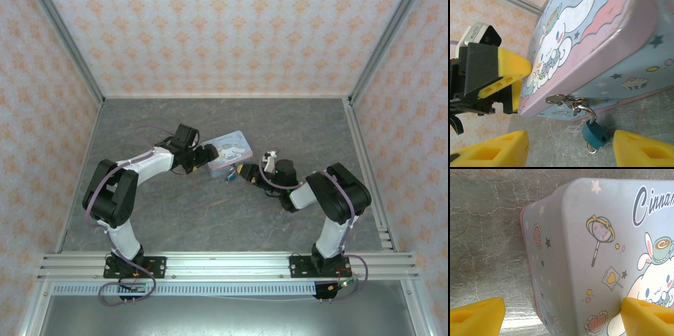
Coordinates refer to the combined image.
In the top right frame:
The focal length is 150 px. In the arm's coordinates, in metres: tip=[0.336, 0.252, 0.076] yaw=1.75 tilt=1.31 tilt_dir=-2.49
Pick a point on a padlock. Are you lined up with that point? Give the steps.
Padlock: at (594, 133)
Spot straight below the gripper: (636, 146)
Gap right in the image ≈ -0.024 m
Gap up in the image ≈ 0.013 m
Image right, in the arm's axes = (cos(yaw), sin(yaw)) = (cos(1.75), sin(1.75)) = (-0.178, 0.984)
Image up, in the arm's axes = (-sin(yaw), cos(yaw)) = (-0.984, -0.178)
Move = gap right * image right + gap up * image up = -0.024 * (-0.178, 0.984) + 0.013 * (-0.984, -0.178) = (-0.009, -0.026) m
Goal = tip + move = (0.336, 0.252) + (-0.009, -0.026) = (0.327, 0.226) m
Length of the move = sqrt((-0.009)^2 + (-0.026)^2) = 0.028 m
Lined up (within 0.02 m)? 0.028 >= 0.02, so no
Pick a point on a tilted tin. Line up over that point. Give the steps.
Tilted tin: at (599, 40)
Spot straight below the gripper: (636, 146)
Gap right in the image ≈ 0.050 m (measured parallel to the ground, though from here the point appears left of the landing spot)
Gap up in the image ≈ 0.031 m
Image right, in the arm's axes = (cos(yaw), sin(yaw)) = (cos(1.75), sin(1.75)) = (-0.178, 0.984)
Image up, in the arm's axes = (-sin(yaw), cos(yaw)) = (-0.984, -0.178)
Move = gap right * image right + gap up * image up = 0.050 * (-0.178, 0.984) + 0.031 * (-0.984, -0.178) = (-0.039, 0.044) m
Goal = tip + move = (0.336, 0.252) + (-0.039, 0.044) = (0.297, 0.296) m
Length of the move = sqrt((-0.039)^2 + 0.044^2) = 0.059 m
Lined up to begin with (within 0.02 m)? 0.059 >= 0.02, so no
